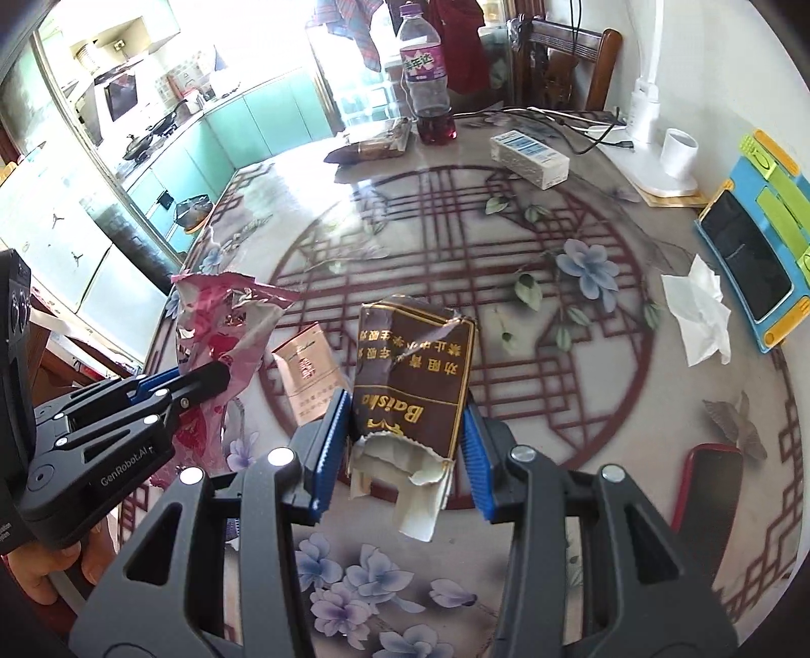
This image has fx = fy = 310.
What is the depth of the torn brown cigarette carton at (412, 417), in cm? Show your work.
Real size ≈ 4.0 cm
Endpoints: (353, 409), (461, 425)
Apparent size = √((461 − 353)² + (425 − 409)²) = 109 px
Distance from the camera = focal length × real size / apparent size = 310 × 4.0 / 109 = 11.4 cm
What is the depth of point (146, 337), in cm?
139.9
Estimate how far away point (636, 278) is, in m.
0.263
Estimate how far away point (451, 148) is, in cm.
45.4
